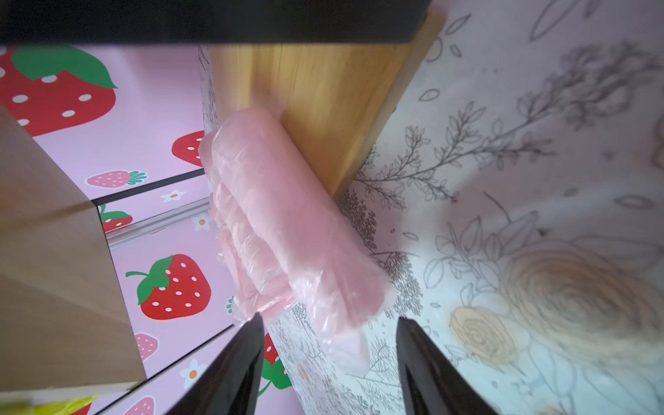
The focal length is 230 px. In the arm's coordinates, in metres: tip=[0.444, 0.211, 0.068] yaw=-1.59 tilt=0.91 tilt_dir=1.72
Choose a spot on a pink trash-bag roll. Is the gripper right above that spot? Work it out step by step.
Pink trash-bag roll: pixel (287, 235)
Going straight down, the gripper lands at: (357, 312)
Offset right in the image ≈ -0.044 m
Offset up in the image ≈ 0.016 m
Image right, in the arm's axes = (cos(yaw), sin(yaw)) = (cos(-1.59), sin(-1.59)) = (-0.019, -1.000)
Image up, in the arm's axes = (-sin(yaw), cos(yaw)) = (1.000, -0.019)
Move = offset right · image right + offset up · image up = -0.044 · (-0.019, -1.000) + 0.016 · (1.000, -0.019) = (0.017, 0.044) m
Goal = tip + move = (0.444, 0.211) + (0.017, 0.044) = (0.461, 0.255) m
Length of the move = √(0.017² + 0.044²) = 0.047 m
Lined up (within 0.02 m)? 0.047 ≥ 0.02, so no
